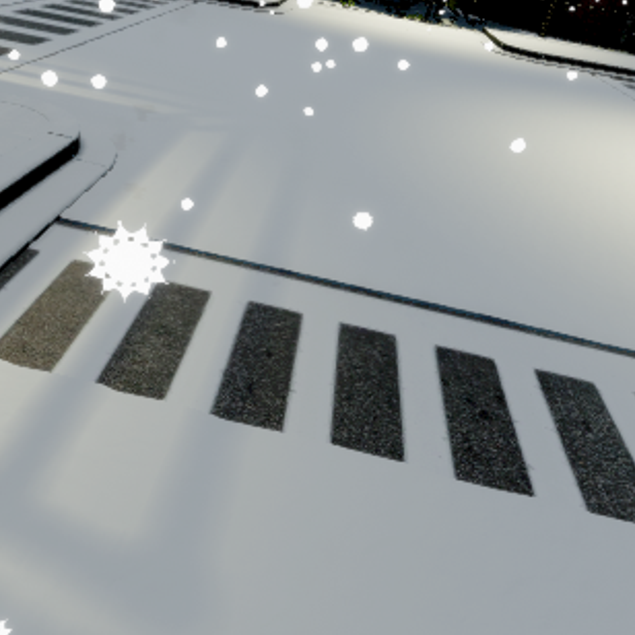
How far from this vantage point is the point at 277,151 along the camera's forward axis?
8238 millimetres

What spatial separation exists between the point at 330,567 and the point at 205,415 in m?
1.09

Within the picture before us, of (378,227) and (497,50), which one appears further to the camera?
(497,50)

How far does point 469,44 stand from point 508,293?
18.7m

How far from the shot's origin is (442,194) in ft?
26.5

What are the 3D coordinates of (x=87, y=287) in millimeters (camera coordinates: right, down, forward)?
(-1688, -224, 4618)

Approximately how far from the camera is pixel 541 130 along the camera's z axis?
12.3 m

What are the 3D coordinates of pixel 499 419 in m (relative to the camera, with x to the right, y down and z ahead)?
(1.11, 0.62, 4.47)

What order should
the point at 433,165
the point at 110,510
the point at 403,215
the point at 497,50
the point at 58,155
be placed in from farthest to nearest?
the point at 497,50 → the point at 433,165 → the point at 403,215 → the point at 58,155 → the point at 110,510

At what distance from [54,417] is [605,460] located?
325cm

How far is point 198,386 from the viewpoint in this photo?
13.1 ft

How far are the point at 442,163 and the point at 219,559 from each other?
7313 millimetres

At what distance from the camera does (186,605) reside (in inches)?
108

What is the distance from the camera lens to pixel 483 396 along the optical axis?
4649 millimetres

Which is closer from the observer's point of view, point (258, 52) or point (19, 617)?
point (19, 617)

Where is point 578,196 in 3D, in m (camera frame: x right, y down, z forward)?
(3.28, -1.60, 9.11)

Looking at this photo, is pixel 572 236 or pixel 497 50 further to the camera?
pixel 497 50

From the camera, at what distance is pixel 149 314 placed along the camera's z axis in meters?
4.52

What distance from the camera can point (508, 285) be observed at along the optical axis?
20.4 ft

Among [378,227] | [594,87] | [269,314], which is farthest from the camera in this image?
[594,87]

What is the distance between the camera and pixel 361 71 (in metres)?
14.3

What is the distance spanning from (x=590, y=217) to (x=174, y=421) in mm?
6513

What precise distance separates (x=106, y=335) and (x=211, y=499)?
1.50 m
